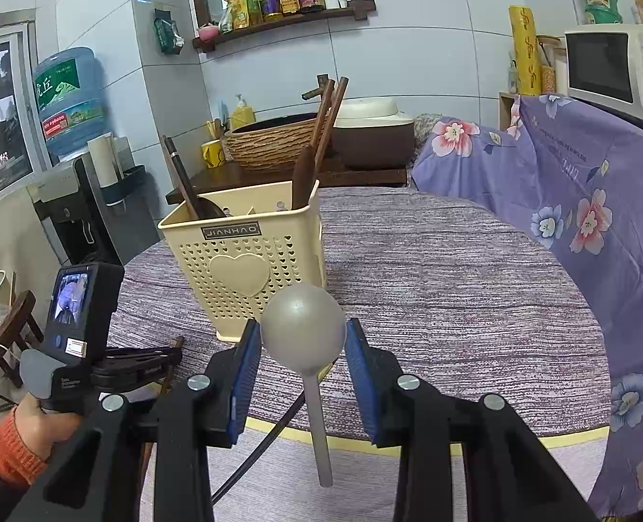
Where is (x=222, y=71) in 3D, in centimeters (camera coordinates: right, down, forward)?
(-43.0, -84.1, 105.2)

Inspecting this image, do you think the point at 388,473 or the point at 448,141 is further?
the point at 448,141

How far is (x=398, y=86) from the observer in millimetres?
1008

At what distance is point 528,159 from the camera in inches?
27.03

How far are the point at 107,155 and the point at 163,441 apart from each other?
0.974m

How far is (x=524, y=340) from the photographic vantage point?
0.802 ft

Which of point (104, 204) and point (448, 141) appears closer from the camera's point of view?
point (448, 141)

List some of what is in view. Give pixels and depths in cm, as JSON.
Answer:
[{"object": "grey spoon", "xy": [302, 328], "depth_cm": 11.8}, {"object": "cream holder", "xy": [245, 249], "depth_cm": 23.9}]

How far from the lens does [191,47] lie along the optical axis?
94.4cm

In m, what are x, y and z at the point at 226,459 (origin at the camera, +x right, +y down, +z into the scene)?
(-0.077, 0.170, 0.199)

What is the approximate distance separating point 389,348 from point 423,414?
0.743 feet

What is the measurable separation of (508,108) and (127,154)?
1.532 metres

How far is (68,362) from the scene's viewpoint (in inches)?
5.39

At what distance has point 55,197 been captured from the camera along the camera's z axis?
70.4 centimetres

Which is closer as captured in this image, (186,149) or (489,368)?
(489,368)

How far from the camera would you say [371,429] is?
0.240ft

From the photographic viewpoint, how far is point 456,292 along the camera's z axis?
1.072ft

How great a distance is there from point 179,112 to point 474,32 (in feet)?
4.109
